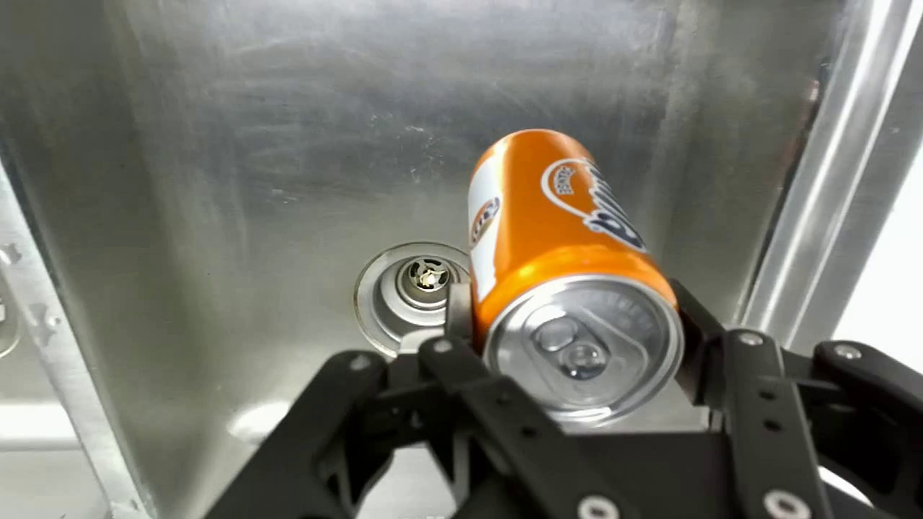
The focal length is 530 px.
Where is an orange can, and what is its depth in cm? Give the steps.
Position in the image: (578, 330)
Endpoints: (474, 330), (637, 232)
Apparent size = √((637 − 474)² + (330 − 232)²) = 190 px
Real size ≈ 5.3 cm
Depth = focal length × real size / apparent size = 530 × 5.3 / 190 = 14.8 cm
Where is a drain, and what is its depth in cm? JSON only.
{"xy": [408, 276], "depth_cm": 45.0}
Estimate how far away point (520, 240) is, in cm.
14.6
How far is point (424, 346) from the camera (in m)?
0.123
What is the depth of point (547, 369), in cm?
14.2
